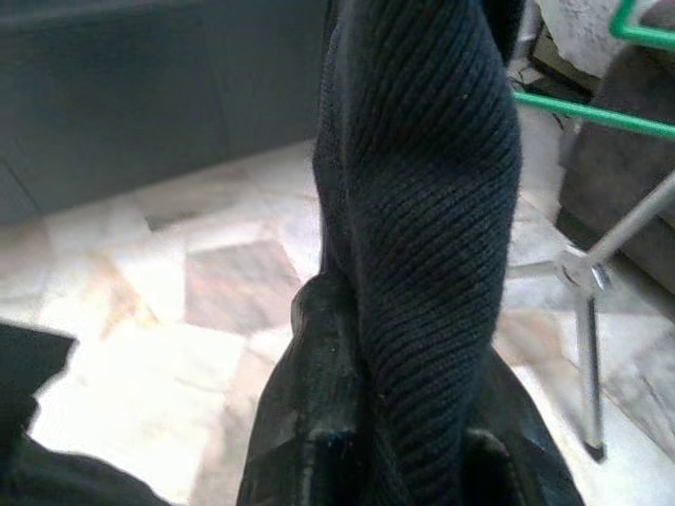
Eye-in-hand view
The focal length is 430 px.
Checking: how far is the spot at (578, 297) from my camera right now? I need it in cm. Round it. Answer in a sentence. It's about 67 cm away.
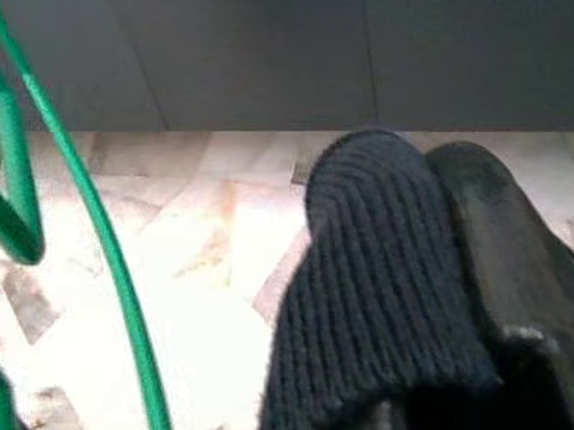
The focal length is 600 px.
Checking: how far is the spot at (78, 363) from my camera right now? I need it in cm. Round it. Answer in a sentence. It's about 100 cm away.
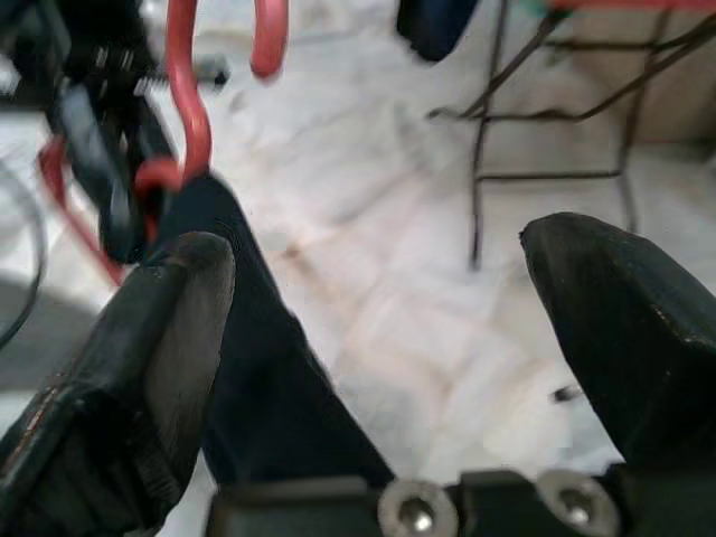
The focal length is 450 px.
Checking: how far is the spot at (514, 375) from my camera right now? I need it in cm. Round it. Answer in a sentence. It's about 98 cm away.
